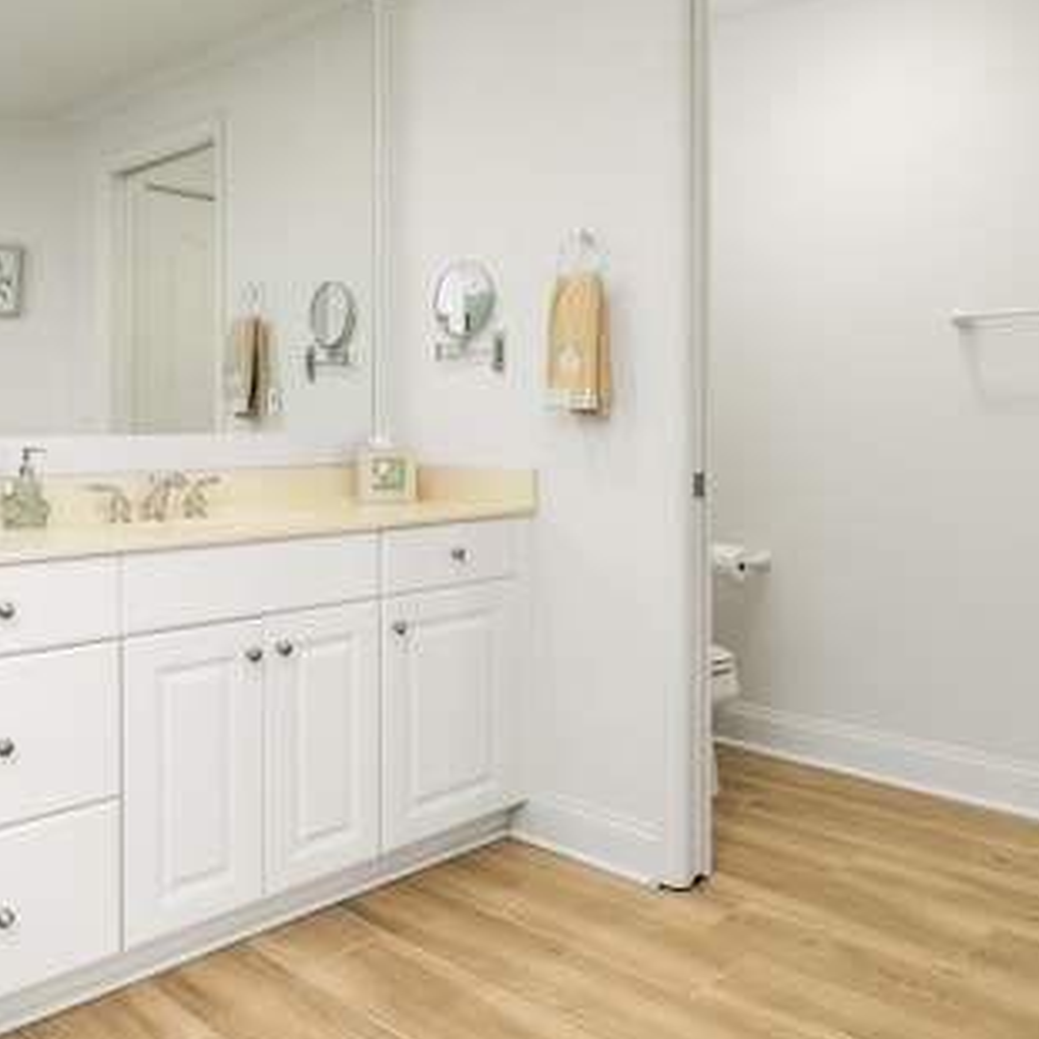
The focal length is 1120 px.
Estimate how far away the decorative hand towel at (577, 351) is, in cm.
265.6
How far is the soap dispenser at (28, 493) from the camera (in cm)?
237.9
